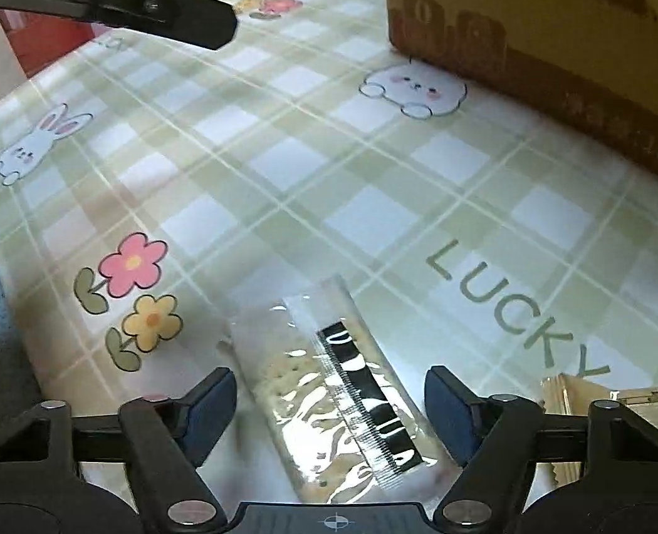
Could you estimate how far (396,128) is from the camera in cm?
27.6

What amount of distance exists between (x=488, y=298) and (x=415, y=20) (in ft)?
0.716

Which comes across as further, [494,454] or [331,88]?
[331,88]

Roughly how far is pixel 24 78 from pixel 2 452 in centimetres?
110.0

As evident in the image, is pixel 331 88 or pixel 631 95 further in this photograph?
pixel 331 88

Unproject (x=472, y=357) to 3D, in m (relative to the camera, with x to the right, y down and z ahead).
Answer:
(0.059, 0.037, 0.183)

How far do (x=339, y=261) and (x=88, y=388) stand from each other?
0.136m

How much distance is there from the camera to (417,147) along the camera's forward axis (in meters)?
0.264

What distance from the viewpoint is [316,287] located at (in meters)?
0.212

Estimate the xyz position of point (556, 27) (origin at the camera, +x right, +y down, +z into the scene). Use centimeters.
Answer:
(13.4, -14.1, 22.6)

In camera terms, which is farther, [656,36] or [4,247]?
[4,247]

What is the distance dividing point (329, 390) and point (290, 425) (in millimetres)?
21

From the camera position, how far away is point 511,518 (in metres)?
0.057

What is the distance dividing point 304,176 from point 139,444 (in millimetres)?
204

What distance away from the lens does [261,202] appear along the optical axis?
25.1cm

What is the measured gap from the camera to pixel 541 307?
19.2 centimetres

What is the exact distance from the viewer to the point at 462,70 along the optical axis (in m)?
0.304

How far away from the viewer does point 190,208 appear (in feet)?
0.841

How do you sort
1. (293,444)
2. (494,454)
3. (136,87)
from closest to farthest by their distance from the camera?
1. (494,454)
2. (293,444)
3. (136,87)

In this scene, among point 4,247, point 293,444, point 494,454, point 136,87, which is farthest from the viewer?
point 136,87

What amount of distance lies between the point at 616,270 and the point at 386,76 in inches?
8.17

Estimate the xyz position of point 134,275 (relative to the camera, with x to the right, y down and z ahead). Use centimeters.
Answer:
(-10.3, 0.5, 23.3)

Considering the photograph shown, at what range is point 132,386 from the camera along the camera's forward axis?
194 millimetres
